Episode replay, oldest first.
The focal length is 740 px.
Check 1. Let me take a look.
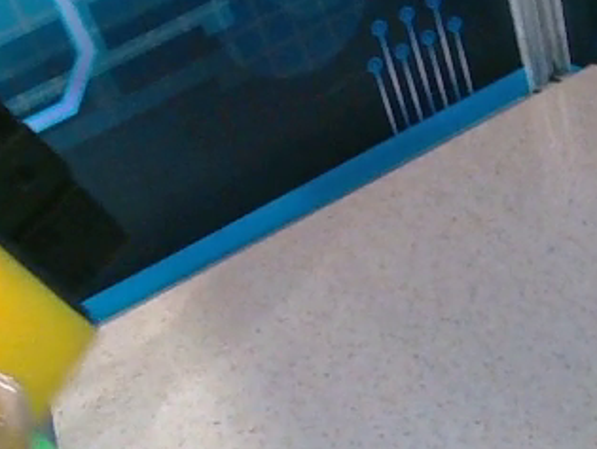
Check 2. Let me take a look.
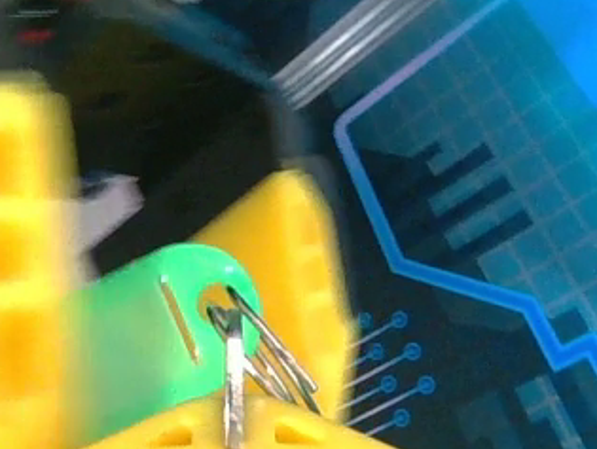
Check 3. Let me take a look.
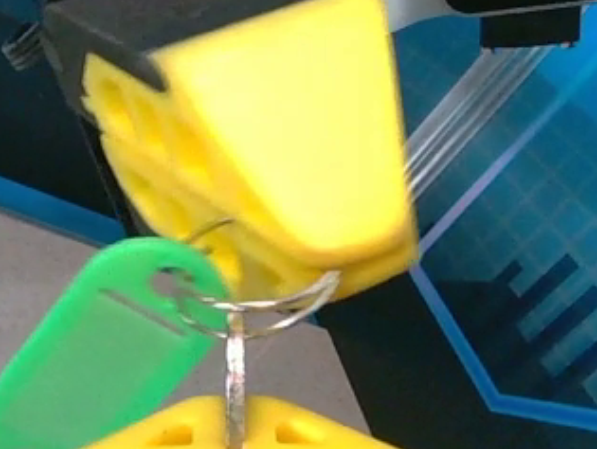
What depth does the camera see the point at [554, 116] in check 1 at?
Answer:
The depth of the point at [554, 116] in check 1 is 0.826 m.
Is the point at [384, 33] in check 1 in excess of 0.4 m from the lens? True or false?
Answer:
true
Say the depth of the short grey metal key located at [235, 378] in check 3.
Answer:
The camera sees the short grey metal key located at [235, 378] in check 3 at a depth of 0.089 m.
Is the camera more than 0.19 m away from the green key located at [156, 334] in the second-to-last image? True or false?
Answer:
false
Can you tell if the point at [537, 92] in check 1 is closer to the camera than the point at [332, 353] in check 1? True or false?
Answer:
false
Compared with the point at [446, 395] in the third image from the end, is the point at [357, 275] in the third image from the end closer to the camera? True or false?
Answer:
false
